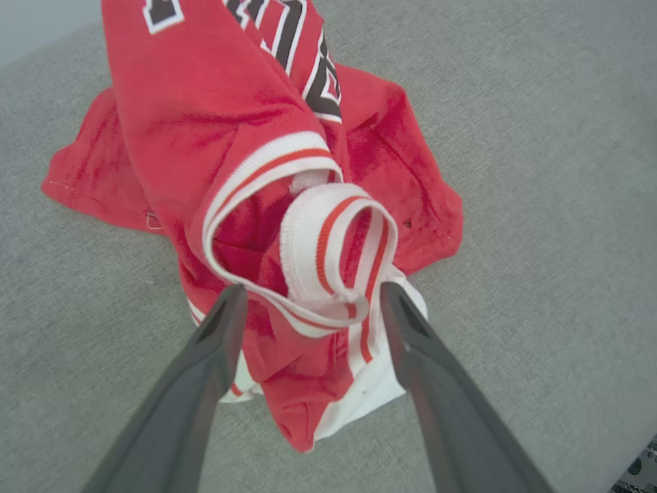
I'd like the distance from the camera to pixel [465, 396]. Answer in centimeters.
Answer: 6.6cm
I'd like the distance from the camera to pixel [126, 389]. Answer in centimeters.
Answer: 17.9cm
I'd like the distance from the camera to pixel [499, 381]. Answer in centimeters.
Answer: 21.1cm
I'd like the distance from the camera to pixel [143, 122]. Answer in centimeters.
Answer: 12.4cm
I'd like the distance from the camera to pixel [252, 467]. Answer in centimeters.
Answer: 18.2cm
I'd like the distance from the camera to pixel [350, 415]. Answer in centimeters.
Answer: 17.9cm
